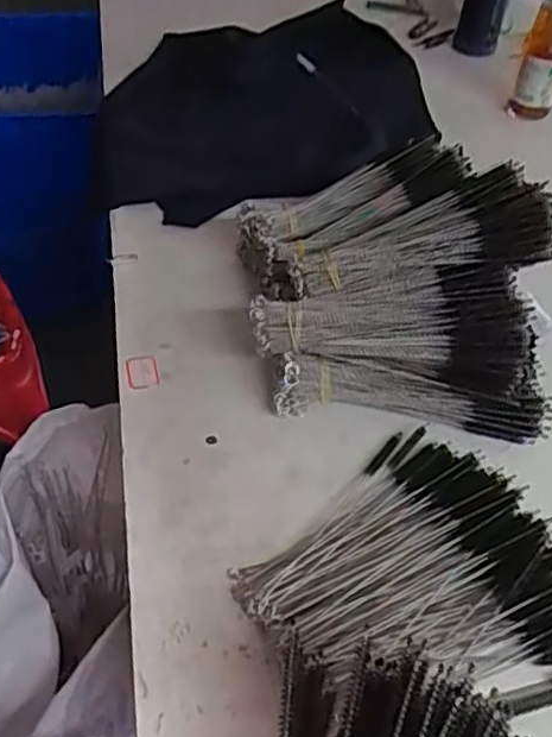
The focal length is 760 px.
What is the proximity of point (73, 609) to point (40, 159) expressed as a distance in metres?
0.870

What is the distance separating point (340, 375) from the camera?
22.65 inches

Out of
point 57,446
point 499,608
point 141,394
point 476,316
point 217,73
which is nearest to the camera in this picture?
point 499,608

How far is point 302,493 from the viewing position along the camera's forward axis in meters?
0.533

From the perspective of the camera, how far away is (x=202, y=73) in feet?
3.390

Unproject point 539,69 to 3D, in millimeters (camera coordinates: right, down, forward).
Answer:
(335, -380, 968)

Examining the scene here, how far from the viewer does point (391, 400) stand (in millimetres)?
578

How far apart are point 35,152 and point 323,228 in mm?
851

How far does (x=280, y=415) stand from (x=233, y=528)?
0.349 ft

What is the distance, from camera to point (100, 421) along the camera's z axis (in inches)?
31.18

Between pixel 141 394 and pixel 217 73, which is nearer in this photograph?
pixel 141 394

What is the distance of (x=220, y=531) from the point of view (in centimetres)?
50.7

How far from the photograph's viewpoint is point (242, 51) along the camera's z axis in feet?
3.588

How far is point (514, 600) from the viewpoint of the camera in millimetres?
457

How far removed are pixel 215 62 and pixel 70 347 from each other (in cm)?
73.8

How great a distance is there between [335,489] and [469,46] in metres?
0.908

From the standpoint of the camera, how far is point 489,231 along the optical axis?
569mm

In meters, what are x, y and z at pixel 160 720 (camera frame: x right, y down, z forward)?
(-0.062, 0.189, 0.410)

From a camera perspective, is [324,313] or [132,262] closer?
[324,313]

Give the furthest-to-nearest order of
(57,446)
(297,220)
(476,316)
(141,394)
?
1. (57,446)
2. (297,220)
3. (141,394)
4. (476,316)

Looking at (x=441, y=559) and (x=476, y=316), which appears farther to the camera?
(x=476, y=316)

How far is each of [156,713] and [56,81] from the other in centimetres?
167.5

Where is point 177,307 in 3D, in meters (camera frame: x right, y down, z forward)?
(-0.088, -0.054, 0.669)
